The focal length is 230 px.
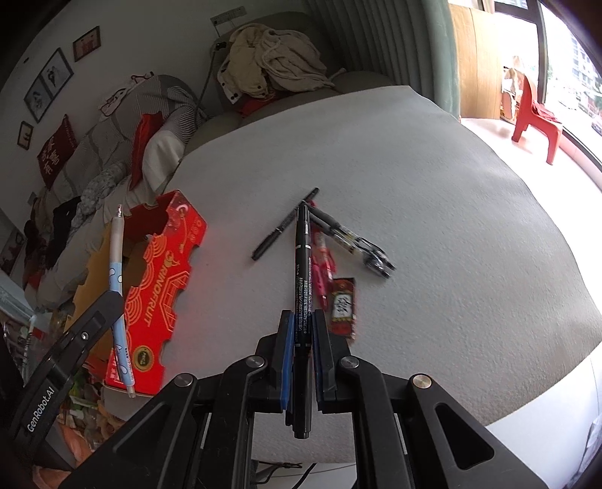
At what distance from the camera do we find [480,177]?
0.263 m

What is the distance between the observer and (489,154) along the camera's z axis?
283mm

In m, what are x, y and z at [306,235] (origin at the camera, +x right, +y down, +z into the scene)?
(0.002, -0.014, 0.145)

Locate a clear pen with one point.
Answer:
(351, 239)

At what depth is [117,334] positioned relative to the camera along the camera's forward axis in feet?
0.368

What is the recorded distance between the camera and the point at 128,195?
0.954m

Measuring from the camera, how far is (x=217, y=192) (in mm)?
430

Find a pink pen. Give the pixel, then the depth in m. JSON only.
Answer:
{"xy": [323, 269], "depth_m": 0.251}

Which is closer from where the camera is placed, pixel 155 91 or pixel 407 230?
pixel 407 230

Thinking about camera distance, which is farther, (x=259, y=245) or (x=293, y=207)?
(x=293, y=207)

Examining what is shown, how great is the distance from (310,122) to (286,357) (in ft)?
1.781

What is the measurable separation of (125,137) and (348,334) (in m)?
1.834

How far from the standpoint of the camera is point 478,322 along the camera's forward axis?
0.173 metres

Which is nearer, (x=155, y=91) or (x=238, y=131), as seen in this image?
(x=238, y=131)

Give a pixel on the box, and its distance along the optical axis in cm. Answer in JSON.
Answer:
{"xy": [158, 278], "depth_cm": 26.0}

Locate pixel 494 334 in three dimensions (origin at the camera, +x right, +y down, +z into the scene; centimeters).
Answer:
(18.6, 7.5, 15.9)

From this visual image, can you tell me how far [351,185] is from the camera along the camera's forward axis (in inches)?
12.84

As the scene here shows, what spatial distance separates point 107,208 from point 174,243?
1.198 meters

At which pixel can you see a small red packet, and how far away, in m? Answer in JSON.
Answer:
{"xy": [342, 307], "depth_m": 0.220}

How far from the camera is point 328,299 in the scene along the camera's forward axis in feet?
0.755

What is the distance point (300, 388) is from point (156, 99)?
176.6cm

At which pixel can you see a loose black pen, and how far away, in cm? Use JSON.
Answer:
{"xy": [284, 224], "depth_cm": 31.0}
